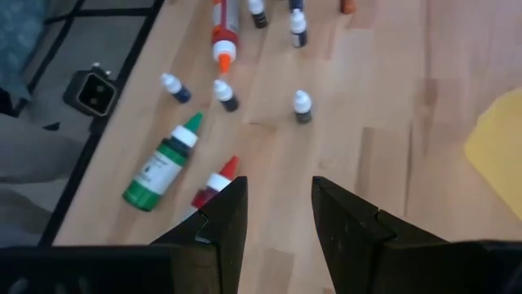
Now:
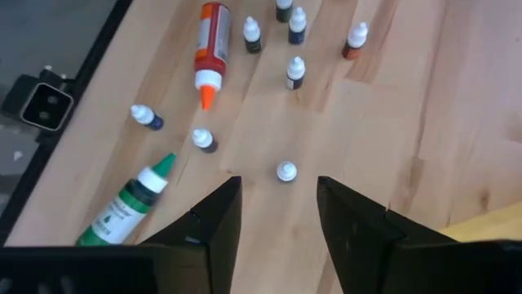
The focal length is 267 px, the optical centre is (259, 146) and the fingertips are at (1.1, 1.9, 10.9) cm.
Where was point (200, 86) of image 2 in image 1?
[218, 56]
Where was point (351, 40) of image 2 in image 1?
out of view
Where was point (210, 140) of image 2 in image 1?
[231, 92]
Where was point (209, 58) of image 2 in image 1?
[222, 31]
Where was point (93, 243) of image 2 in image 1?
[136, 193]
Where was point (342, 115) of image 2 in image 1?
[349, 58]
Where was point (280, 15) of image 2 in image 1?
out of view
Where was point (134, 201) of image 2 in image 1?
[170, 151]
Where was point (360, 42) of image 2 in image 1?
out of view
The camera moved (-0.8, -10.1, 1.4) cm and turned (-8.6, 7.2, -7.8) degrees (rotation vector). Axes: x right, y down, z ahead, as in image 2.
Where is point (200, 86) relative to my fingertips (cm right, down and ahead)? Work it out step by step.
Match in image 1: (218, 56)
Lens distortion: small
Without the rotation = (218, 56) rotated by (8.6, -7.2, 7.8) degrees = (196, -2)
Shift in y = -2 − 86 = -88 px
Pixels from centre = -2 − 146 = -148 px
Depth = (focal length × move down − pixels from centre × move ahead) ÷ shift = (267 × (-10.1) − (-148) × 1.4) ÷ (-88) = (-2696.7 − (-207.2)) ÷ (-88) = -2489.5 ÷ (-88) = 28.3 cm
Right of the camera = (x − centre x) × depth ÷ focal length = (200 − 259) × 28.3 ÷ 267 = -6.3 cm
Down from the camera = (y − centre y) × depth ÷ focal length = (86 − 146) × 28.3 ÷ 267 = -6.4 cm
From the fingertips = (right, down, depth) − fingertips = (-6.3, -6.4, 28.3) − (1.1, 1.9, 10.9) = (-7.4, -8.3, 17.4) cm
Between the fingers? no
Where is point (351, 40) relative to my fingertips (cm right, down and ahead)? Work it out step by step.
Match in image 1: out of view, so can't triangulate
Estimated depth ≈ 27.2 cm
Right of the camera = (x − centre x) × depth ÷ focal length = (351 − 259) × 27.2 ÷ 267 = 9.4 cm
Down from the camera = (y − centre y) × depth ÷ focal length = (40 − 146) × 27.2 ÷ 267 = -10.8 cm
From the fingertips = (right, down, depth) − fingertips = (9.4, -10.8, 27.2) − (1.1, 1.9, 10.9) = (8.3, -12.7, 16.3) cm
Between the fingers? no
